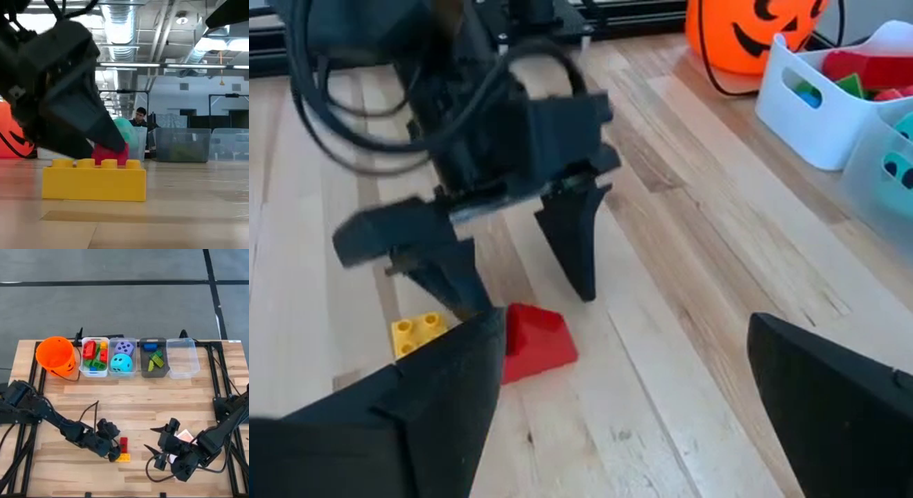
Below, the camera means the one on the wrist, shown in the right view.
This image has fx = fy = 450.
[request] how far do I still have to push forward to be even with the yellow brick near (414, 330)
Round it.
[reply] 6 inches
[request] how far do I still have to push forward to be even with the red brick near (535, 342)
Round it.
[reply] 5 inches
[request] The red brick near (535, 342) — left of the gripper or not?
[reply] yes
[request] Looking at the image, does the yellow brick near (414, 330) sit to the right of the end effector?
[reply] no
